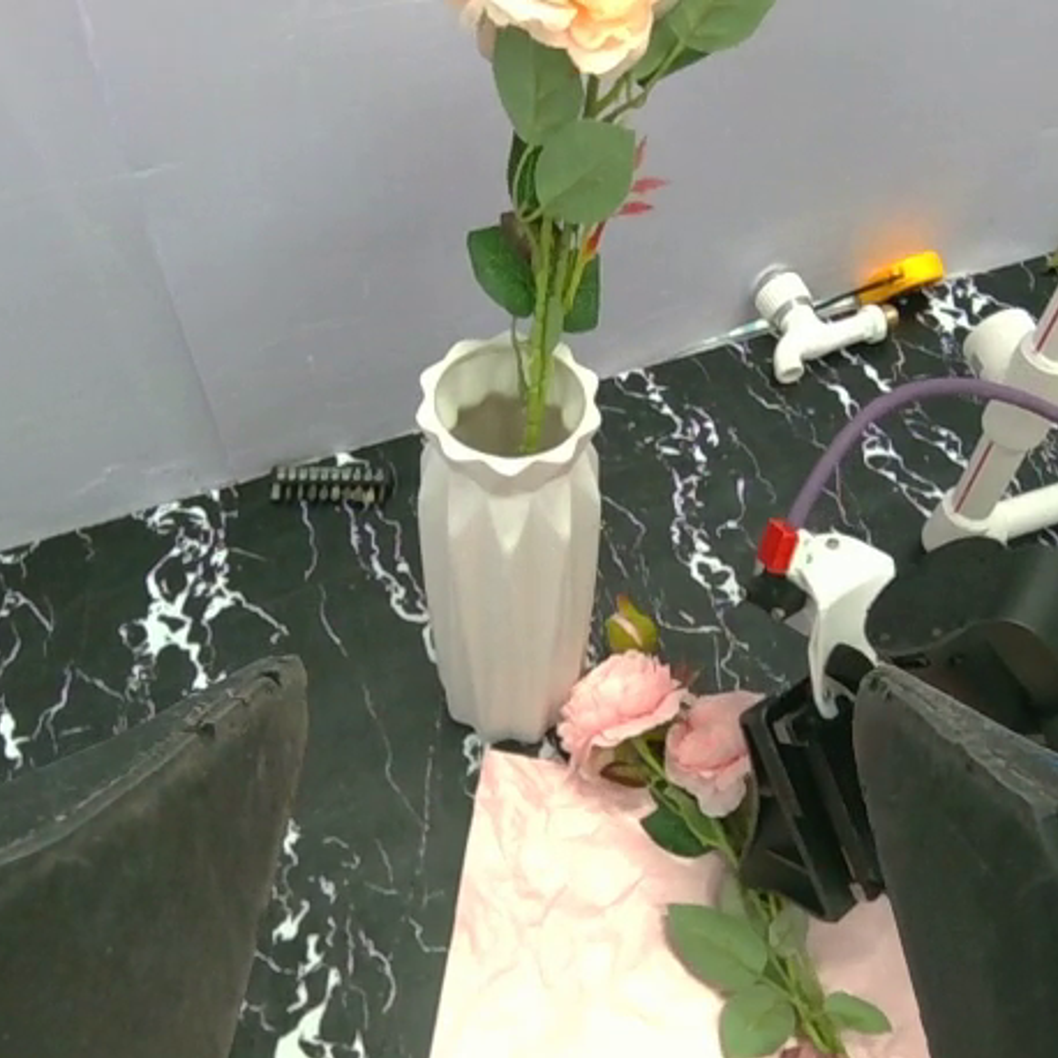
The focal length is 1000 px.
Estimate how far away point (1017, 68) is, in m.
0.666
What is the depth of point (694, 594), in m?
0.620
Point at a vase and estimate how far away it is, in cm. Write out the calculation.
Pixel: (511, 507)
Edges: (421, 537), (599, 537)
Size in pixels = 599 - 421 = 178 px
Actual size: about 7.5 cm
Depth = focal length * actual size / size in pixels = 1000 * 7.5 / 178 = 42.1 cm
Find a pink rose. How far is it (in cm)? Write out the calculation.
Pixel: (708, 763)
Edges: (700, 810), (717, 695)
Size in pixels = sqrt((717 - 700)^2 + (810 - 695)^2) = 116 px
Actual size: about 5.8 cm
Depth = focal length * actual size / size in pixels = 1000 * 5.8 / 116 = 50.0 cm
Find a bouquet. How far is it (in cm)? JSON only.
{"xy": [578, 51], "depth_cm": 30.0}
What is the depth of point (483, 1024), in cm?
47.5
